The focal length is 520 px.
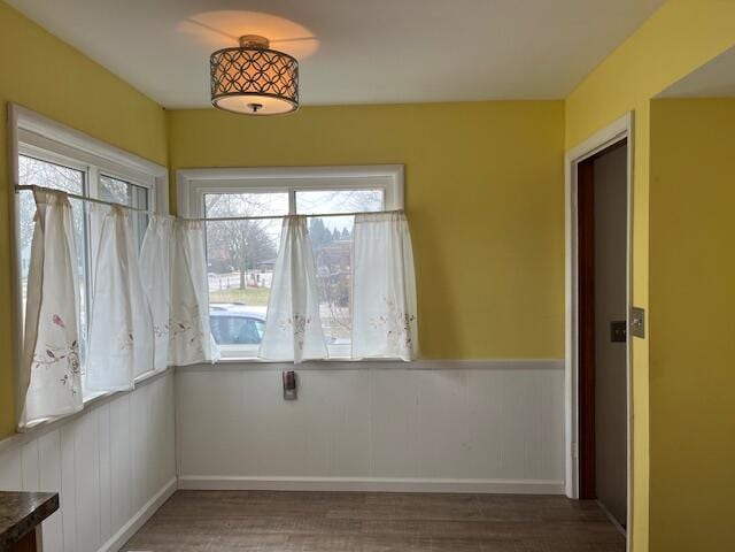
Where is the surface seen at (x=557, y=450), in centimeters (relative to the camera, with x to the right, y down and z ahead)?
(114, 105, 311)

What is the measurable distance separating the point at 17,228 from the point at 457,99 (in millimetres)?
2301

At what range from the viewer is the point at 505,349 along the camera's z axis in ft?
10.2

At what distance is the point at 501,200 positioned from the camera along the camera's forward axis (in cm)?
307

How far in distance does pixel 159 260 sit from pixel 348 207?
1.15 meters

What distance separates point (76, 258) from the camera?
2.17m

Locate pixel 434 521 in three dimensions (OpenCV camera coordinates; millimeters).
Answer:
(368, 1341, 2820)

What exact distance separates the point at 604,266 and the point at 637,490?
1316mm

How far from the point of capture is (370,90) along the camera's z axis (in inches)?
112

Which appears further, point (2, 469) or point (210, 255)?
point (210, 255)

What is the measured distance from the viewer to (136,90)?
2.79 meters

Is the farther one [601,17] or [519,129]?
[519,129]

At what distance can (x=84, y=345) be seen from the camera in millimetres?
2422

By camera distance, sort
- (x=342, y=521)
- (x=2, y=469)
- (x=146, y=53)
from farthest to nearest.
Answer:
(x=342, y=521) → (x=146, y=53) → (x=2, y=469)

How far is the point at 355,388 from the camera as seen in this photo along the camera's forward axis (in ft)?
10.4

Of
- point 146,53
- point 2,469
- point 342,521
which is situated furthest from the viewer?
point 342,521

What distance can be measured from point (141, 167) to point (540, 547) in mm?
2896

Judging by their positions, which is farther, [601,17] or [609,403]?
[609,403]

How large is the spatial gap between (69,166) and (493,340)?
7.96ft

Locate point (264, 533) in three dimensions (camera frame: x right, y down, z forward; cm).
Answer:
(-54, 136, 273)

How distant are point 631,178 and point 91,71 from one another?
2.44 metres

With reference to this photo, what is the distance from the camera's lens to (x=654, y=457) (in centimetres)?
201

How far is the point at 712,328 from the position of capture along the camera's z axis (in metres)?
1.98
